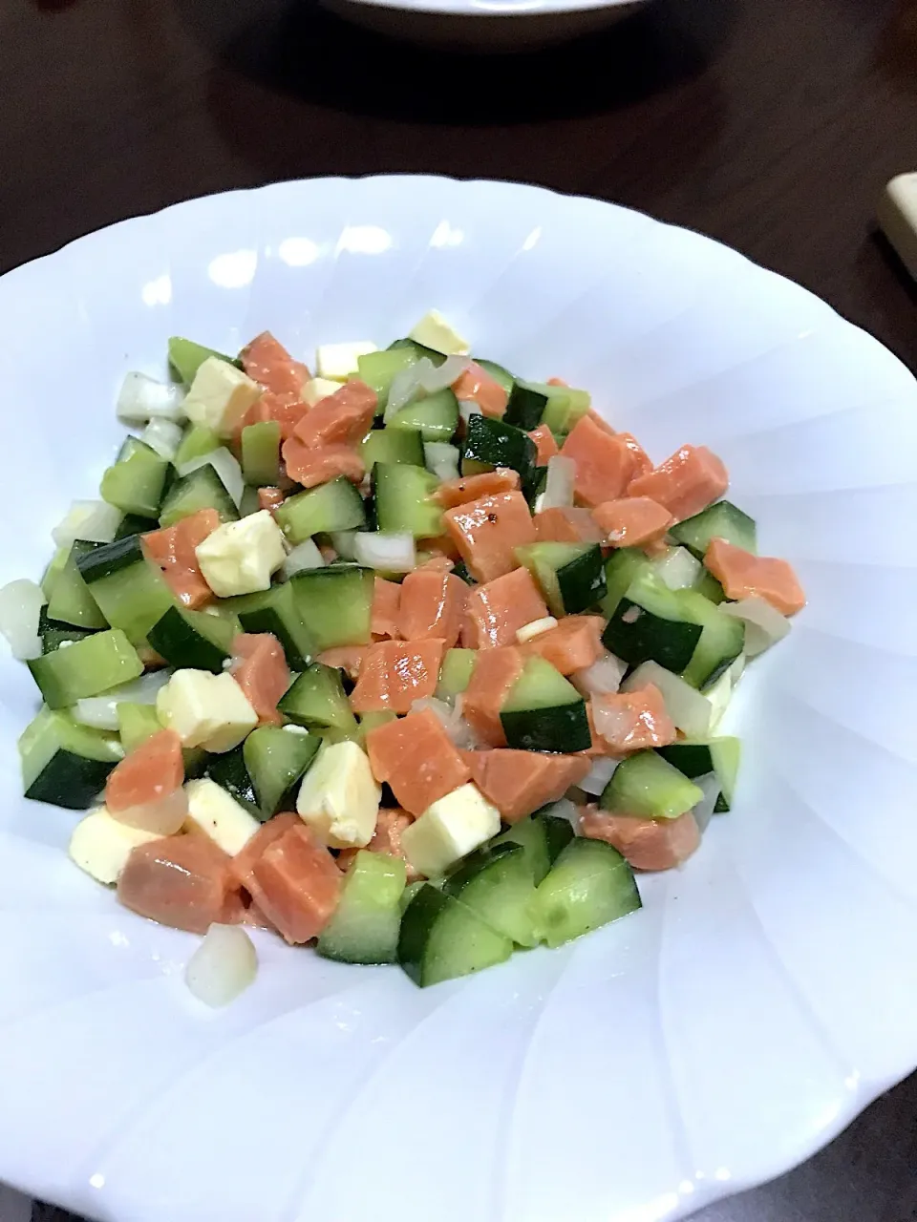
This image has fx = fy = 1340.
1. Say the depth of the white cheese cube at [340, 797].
The white cheese cube at [340, 797] sits about 25.5 centimeters away.
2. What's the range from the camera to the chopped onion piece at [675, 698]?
It's roughly 27.4 centimeters from the lens.
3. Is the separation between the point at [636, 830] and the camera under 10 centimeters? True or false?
false
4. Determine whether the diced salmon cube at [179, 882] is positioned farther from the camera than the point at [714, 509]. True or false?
false
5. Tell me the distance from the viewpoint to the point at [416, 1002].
23.8 centimeters or so.
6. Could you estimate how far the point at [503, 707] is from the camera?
Maybe 26.6 centimeters.
